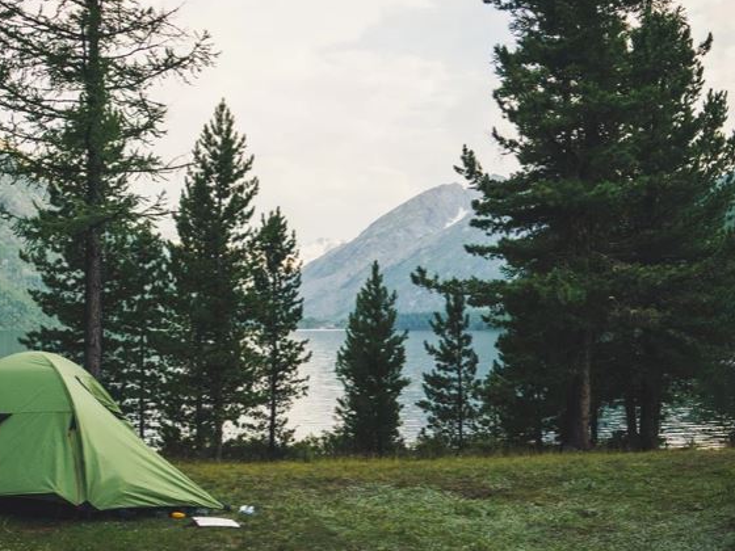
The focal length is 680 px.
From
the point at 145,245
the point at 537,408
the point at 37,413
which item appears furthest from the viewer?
the point at 537,408

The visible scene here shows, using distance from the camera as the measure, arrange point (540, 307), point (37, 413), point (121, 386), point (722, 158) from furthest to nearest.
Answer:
point (121, 386)
point (722, 158)
point (540, 307)
point (37, 413)

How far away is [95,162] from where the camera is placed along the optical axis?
1421 cm

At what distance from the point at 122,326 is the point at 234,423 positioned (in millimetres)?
7697

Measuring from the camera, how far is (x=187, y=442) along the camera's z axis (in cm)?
3528

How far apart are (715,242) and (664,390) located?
6.19 meters

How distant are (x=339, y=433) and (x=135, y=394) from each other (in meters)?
14.5

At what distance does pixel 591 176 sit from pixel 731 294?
751 cm

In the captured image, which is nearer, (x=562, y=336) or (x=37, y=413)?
(x=37, y=413)

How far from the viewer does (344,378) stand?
43736 millimetres

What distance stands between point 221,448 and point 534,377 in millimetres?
19504

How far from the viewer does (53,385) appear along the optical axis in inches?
423

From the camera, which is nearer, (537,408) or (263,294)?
(537,408)

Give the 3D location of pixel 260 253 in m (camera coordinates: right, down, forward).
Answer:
(-5.73, -1.15, 35.77)

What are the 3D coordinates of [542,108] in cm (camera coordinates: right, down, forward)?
(476, -457, 1876)

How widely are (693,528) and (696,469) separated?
15.7ft

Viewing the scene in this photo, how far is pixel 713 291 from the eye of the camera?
22248 millimetres

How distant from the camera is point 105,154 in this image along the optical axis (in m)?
13.9

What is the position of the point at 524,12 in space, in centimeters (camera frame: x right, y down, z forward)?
(459, -774, 2018)

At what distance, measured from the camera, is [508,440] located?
32393 millimetres

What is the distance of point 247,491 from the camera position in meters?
12.6

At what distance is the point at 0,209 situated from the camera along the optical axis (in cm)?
1425

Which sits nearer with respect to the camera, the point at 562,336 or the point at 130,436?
the point at 130,436
